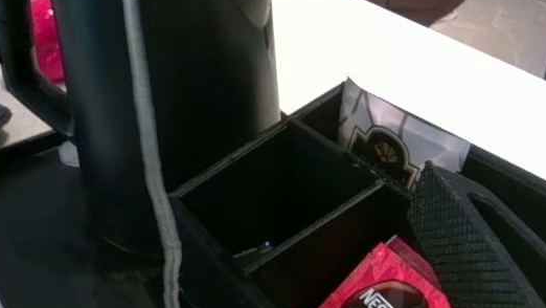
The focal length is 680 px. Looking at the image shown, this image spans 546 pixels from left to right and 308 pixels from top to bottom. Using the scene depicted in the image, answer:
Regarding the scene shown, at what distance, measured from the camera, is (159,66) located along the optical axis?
340 mm

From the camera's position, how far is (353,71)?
0.599m

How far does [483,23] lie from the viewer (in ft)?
7.743

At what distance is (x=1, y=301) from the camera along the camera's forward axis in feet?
1.190

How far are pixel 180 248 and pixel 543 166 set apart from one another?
0.833ft

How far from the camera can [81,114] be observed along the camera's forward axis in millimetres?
378

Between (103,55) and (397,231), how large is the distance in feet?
0.548

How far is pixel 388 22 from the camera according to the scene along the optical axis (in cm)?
66.8

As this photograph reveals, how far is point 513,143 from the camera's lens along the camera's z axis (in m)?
0.502

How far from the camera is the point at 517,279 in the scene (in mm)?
98

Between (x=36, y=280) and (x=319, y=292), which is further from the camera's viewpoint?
(x=36, y=280)

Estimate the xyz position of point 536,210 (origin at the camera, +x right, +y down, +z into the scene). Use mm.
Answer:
(103, 24, 297)

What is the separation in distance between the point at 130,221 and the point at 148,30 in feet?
0.402

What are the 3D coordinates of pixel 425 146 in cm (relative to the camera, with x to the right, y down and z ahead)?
(6.8, -0.3, 33.6)

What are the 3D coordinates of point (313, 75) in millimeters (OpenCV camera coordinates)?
(31, -65, 598)

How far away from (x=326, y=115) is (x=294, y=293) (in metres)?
0.110

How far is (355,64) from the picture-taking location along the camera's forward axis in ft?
1.999

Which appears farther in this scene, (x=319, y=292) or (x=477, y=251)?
(x=319, y=292)

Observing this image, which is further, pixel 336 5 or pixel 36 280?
pixel 336 5

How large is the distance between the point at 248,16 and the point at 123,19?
0.063 meters

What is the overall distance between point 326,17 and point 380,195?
40.1 centimetres

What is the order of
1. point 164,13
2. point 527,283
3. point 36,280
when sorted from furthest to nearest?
point 36,280 → point 164,13 → point 527,283

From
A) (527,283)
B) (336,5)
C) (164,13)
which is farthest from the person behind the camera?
(336,5)
